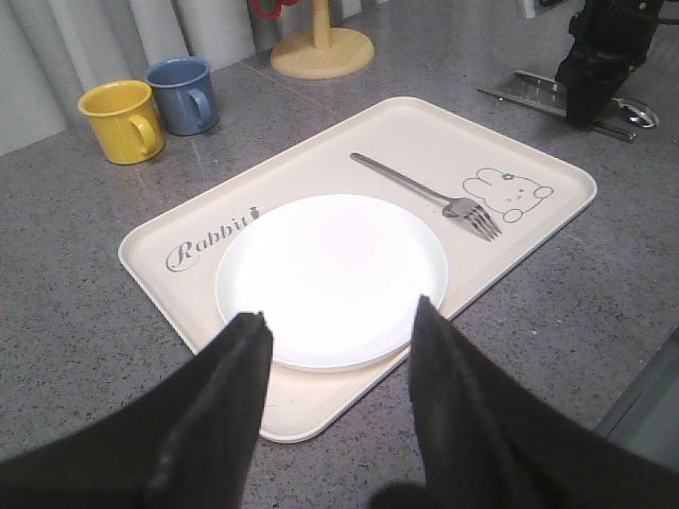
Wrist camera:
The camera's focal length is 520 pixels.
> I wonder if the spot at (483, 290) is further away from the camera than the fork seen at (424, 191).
no
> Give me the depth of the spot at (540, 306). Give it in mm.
396
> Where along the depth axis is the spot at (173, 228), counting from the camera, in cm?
49.1
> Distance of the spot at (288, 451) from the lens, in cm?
32.8
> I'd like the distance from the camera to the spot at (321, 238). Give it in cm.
45.9
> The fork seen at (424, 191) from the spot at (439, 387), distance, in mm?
412
